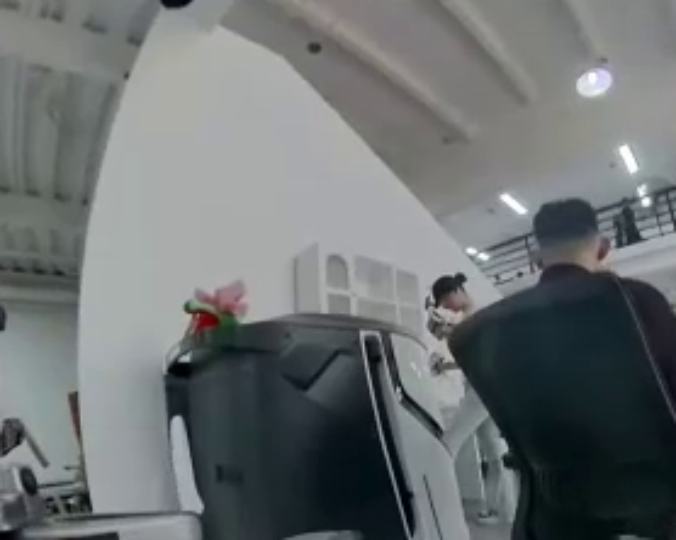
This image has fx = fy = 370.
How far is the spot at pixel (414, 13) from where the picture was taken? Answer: Maybe 194.0 inches.
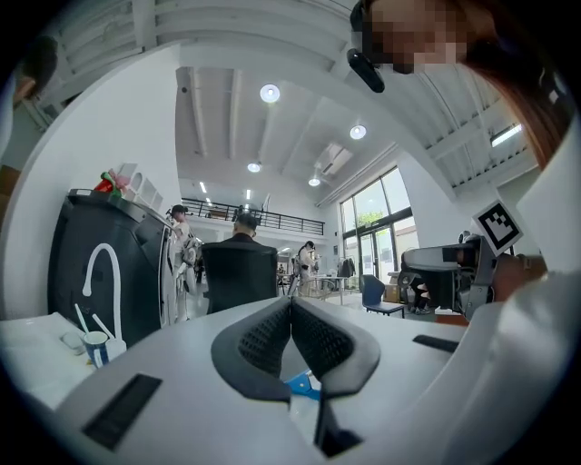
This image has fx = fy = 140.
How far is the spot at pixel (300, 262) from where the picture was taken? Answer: Maybe 118.7 inches.
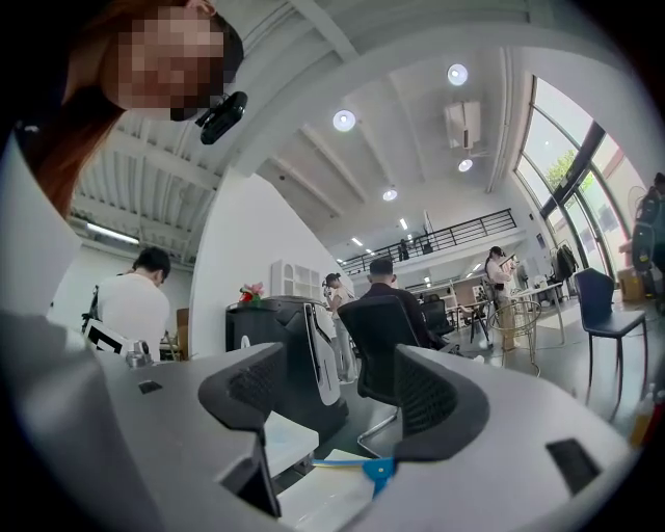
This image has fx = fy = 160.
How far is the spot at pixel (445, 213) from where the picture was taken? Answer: Maybe 209.9 inches.
